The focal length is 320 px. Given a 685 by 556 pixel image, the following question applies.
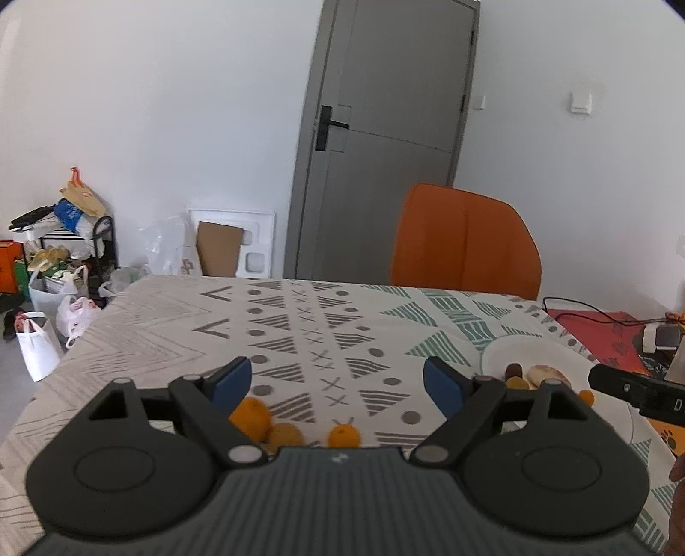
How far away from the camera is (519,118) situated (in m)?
1.115

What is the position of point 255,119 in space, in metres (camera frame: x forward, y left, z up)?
(1.370, 0.412, 0.818)

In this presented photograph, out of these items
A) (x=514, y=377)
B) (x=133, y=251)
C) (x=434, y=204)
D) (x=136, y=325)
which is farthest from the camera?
(x=133, y=251)

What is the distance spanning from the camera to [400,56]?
4.353 ft

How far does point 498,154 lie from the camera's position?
128.4 centimetres

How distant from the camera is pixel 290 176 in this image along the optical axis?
153.1 centimetres

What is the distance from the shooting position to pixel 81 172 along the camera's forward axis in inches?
48.85

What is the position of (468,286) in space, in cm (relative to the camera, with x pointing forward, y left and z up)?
(81.7, -34.9, 0.0)

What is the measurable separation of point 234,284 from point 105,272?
4.734 ft

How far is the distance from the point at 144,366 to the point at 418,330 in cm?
32.2

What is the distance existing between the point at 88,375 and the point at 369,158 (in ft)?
5.177

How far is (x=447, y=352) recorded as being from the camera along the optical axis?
0.361m

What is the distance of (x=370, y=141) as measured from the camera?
151.7cm

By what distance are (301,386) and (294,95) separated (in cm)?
149.8

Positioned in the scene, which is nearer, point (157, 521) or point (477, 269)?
point (157, 521)

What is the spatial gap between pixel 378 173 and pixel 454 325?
1344 millimetres

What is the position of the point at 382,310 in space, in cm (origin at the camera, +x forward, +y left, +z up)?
(43.6, -5.9, -3.3)

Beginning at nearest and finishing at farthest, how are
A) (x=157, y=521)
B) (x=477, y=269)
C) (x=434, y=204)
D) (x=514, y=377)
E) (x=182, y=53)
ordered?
(x=157, y=521) < (x=514, y=377) < (x=434, y=204) < (x=477, y=269) < (x=182, y=53)

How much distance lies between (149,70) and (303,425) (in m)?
1.762

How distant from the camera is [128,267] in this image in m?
1.389

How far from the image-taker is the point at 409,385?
302 mm

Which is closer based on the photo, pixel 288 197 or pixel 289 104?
pixel 289 104
